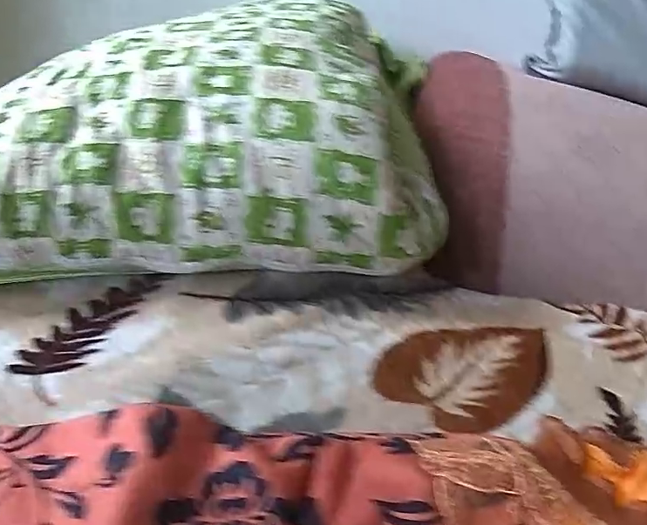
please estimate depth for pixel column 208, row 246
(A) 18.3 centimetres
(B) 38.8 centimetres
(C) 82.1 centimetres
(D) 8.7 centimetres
(B)
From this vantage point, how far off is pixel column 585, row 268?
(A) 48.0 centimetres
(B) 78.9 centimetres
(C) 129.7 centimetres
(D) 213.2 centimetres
(A)
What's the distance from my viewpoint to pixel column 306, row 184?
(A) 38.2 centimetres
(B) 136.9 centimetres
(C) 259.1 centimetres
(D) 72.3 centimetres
(A)
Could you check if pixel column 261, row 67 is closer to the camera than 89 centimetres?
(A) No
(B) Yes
(B)
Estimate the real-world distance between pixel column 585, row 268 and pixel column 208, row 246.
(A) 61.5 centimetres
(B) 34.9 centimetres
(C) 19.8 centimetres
(B)
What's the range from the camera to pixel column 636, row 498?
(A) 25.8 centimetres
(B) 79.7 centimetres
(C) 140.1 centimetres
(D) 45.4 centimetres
(A)
